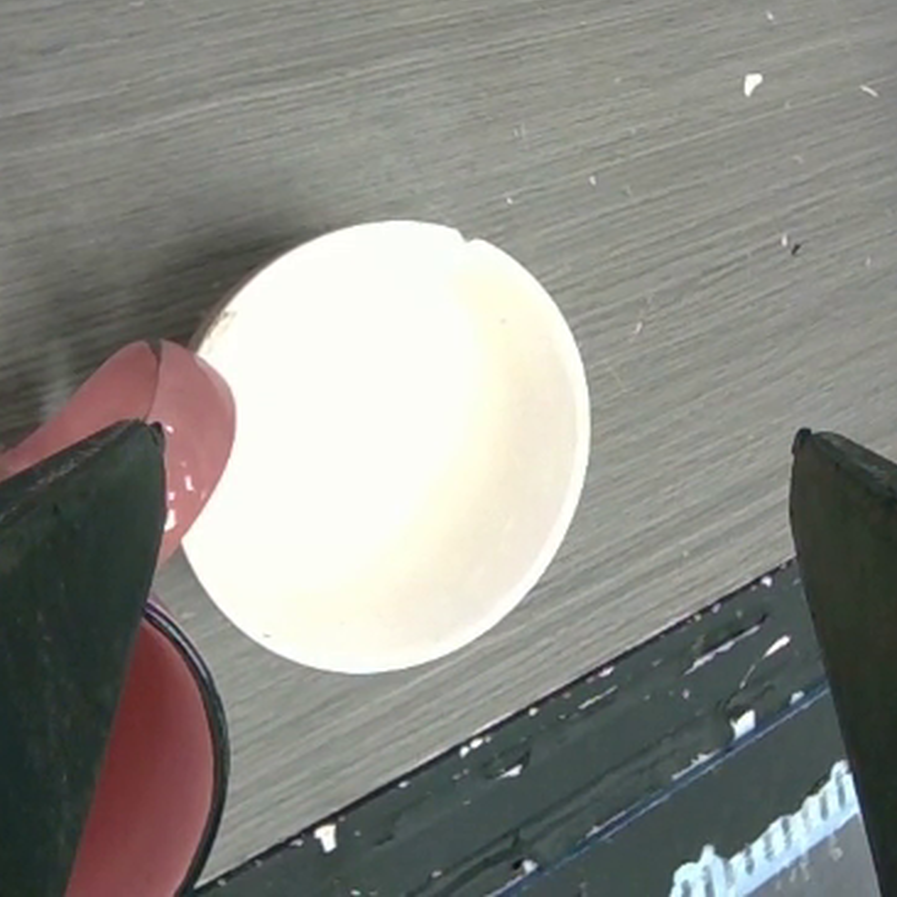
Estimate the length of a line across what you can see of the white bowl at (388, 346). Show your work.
Actual size ≈ 11.4 cm
Edges: (376, 669), (403, 224)
Size in the image = √((403 - 376)² + (669 - 224)²) = 446 px
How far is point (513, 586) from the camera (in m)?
0.291
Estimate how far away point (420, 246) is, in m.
0.269
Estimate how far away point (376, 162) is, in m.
0.328
